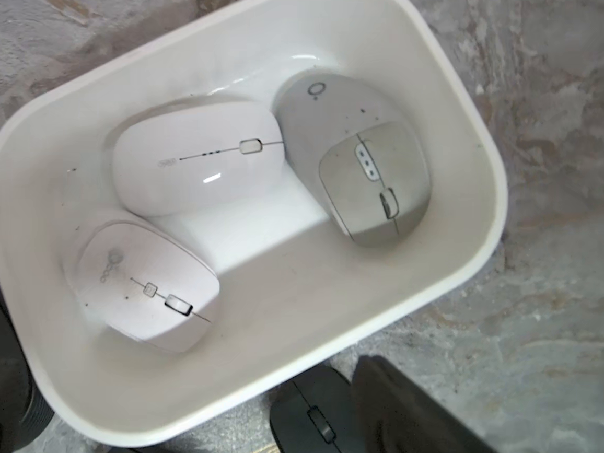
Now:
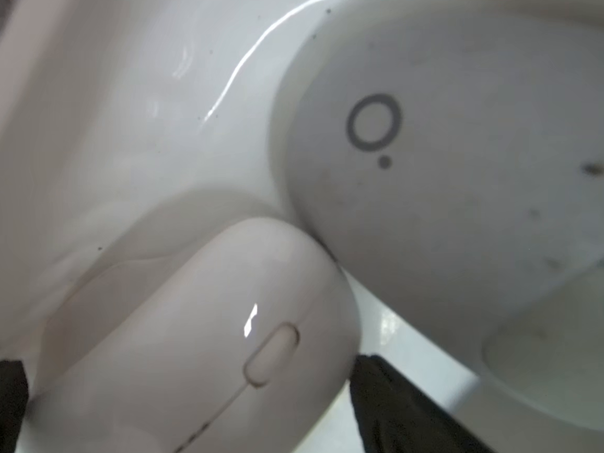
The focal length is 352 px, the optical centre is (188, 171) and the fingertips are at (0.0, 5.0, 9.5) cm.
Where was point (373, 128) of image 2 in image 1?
[316, 90]
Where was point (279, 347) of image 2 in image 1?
[253, 145]
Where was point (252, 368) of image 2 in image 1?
[242, 144]
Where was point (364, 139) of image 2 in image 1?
[312, 92]
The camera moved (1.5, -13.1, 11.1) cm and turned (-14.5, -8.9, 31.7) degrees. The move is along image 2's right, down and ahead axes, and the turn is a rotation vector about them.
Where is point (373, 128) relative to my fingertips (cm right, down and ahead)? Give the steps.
In image 1: (316, 90)
Lens distortion: small
Without the rotation = (316, 90) rotated by (14.5, 8.9, -31.7) degrees = (297, -102)
Shift in y = -102 - 128 = -230 px
Pixels from centre = -102 - 171 = -273 px
Depth = (focal length * move down - pixels from centre * move ahead) / shift = (352 * (-13.1) - (-273) * 11.1) / (-230) = (-4611.2 - (-3030.3)) / (-230) = -1580.9 / (-230) = 6.9 cm
Right of the camera = (x - centre x) * depth / focal length = (373 - 188) * 6.9 / 352 = 3.6 cm
Down from the camera = (y - centre y) * depth / focal length = (128 - 171) * 6.9 / 352 = -0.8 cm
Offset = (right, down, depth) - fingertips = (3.6, -0.8, 6.9) - (0.0, 5.0, 9.5) = (3.6, -5.8, -2.6) cm
Between the fingers? no
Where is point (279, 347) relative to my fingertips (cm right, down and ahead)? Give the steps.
In image 1: (253, 145)
Lens distortion: small
Without the rotation = (253, 145) rotated by (14.5, 8.9, -31.7) degrees = (263, 3)
Shift in y = 3 - 347 = -344 px
Pixels from centre = 3 - 171 = -168 px
Depth = (focal length * move down - pixels from centre * move ahead) / shift = (352 * (-13.1) - (-168) * 11.1) / (-344) = (-4611.2 - (-1864.8)) / (-344) = -2746.4 / (-344) = 8.0 cm
Right of the camera: about 2.1 cm
Down from the camera: about 3.8 cm
Offset = (right, down, depth) - fingertips = (2.1, 3.8, 8.0) - (0.0, 5.0, 9.5) = (2.1, -1.2, -1.5) cm
Between the fingers? no
